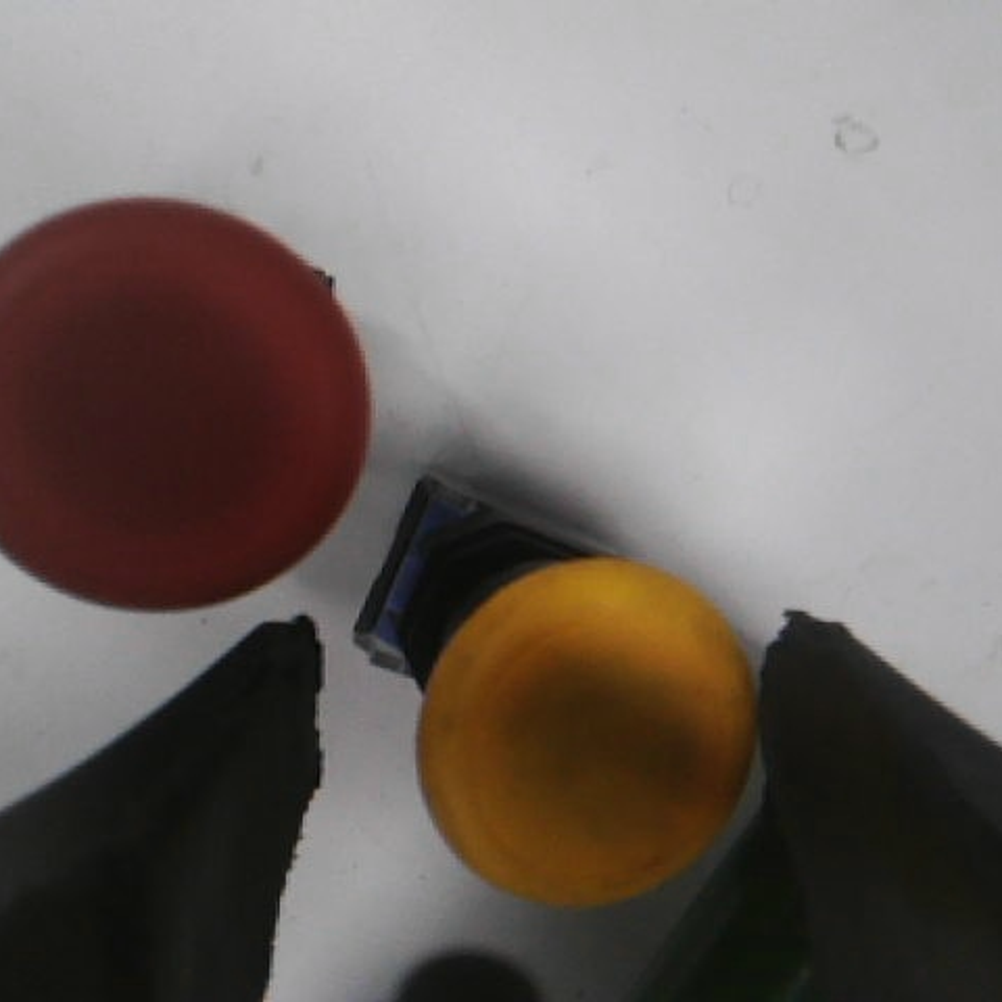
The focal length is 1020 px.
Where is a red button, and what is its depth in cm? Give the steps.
Pixel: (155, 401)
Edge pixels: (151, 199), (151, 606)
Size in the image = 606 − 199 = 407 px
Real size ≈ 3.8 cm
Depth = focal length × real size ÷ size in the image = 1020 × 3.8 ÷ 407 = 9.5 cm
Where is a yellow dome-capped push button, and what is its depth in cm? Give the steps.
Pixel: (585, 735)
Edge pixels: (545, 900), (629, 561)
Size in the image = √((629 − 545)² + (900 − 561)²) = 349 px
Real size ≈ 3.8 cm
Depth = focal length × real size ÷ size in the image = 1020 × 3.8 ÷ 349 = 11.1 cm
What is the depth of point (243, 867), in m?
0.096
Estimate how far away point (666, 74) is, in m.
0.180
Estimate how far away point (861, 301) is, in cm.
19.5
